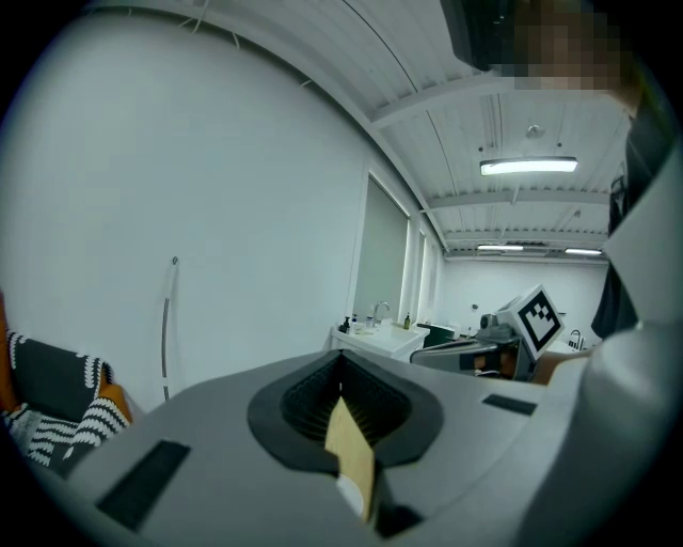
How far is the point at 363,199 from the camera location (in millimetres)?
1462

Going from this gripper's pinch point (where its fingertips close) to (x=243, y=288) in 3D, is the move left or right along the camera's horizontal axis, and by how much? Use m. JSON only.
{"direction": "left", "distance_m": 0.507}

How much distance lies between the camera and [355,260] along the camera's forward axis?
1.395 meters

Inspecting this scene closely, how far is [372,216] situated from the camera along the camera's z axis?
1810 millimetres

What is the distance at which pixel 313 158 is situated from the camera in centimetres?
101.2

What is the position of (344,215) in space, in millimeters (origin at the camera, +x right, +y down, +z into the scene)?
(18, -471, 1272)

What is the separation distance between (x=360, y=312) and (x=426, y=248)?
2.779 metres

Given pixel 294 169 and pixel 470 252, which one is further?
pixel 470 252

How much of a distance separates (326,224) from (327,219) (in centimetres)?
4.2

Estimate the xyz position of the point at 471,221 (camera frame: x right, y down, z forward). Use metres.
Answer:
(2.939, -1.165, 3.002)

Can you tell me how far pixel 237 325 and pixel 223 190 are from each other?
2.225ft

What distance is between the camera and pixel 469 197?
217.9 centimetres

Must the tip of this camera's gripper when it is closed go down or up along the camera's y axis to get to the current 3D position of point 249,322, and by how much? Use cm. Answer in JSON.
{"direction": "down", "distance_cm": 20.8}

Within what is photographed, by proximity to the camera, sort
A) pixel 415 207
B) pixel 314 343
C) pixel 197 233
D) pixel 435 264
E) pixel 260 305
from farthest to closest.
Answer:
pixel 435 264
pixel 415 207
pixel 314 343
pixel 260 305
pixel 197 233

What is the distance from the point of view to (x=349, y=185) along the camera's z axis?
51.45 inches

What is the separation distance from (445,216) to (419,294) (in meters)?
1.818

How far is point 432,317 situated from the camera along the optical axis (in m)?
4.023

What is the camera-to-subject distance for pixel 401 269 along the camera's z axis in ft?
8.265

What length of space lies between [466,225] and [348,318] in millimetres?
3881

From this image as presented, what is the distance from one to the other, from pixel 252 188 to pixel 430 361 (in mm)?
993

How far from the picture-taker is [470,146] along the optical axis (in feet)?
4.328

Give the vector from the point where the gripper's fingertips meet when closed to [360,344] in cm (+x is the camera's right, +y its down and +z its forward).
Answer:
(11.3, 42.5, 90.7)

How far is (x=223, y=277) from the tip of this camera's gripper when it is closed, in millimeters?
803

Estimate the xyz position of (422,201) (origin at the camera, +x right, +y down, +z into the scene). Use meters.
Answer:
(1.347, -1.203, 2.420)

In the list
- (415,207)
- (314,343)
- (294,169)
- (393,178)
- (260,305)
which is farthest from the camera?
(415,207)

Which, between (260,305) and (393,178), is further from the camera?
(393,178)

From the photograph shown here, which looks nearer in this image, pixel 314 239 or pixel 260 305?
pixel 260 305
